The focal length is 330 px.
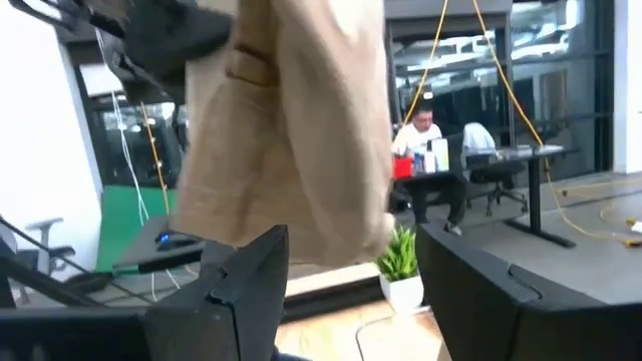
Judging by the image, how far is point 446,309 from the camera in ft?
0.275

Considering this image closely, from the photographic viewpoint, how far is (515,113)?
150.49 inches

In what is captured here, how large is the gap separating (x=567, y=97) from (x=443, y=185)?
9.365 ft

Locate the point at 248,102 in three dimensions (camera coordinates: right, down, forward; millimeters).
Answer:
(-37, -37, 153)

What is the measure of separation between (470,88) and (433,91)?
47.6 centimetres

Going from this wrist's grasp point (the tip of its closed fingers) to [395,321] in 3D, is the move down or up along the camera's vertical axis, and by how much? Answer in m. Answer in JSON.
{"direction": "down", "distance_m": 0.244}

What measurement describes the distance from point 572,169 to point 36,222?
607.3 cm

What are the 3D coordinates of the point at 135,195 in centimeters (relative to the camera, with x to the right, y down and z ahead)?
(-163.1, 11.9, 276.0)

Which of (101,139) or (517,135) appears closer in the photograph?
(101,139)

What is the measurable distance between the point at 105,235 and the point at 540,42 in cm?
528.7

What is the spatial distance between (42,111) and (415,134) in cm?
295.8

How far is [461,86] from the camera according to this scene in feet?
12.298

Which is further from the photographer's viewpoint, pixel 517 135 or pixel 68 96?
pixel 517 135

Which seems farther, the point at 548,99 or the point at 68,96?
the point at 548,99

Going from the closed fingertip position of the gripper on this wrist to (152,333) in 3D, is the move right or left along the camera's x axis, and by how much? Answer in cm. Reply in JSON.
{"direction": "left", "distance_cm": 2.9}

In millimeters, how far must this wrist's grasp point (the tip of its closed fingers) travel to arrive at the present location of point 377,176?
38

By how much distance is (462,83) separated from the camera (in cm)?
374.7

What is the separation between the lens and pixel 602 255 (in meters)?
2.532

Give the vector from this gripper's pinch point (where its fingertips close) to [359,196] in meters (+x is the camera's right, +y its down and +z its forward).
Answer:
(0.004, -0.012, 0.030)

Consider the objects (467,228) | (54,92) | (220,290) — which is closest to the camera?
(220,290)

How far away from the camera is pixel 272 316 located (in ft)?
0.274

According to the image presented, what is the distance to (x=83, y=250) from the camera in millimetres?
2640

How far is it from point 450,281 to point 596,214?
14.076 feet

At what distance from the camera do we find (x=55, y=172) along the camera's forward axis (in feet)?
8.278

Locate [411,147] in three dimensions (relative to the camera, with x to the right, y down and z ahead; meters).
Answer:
(0.693, -0.270, 2.627)

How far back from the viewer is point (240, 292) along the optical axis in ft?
0.203

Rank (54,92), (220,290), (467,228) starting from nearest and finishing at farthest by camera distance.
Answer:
(220,290)
(54,92)
(467,228)
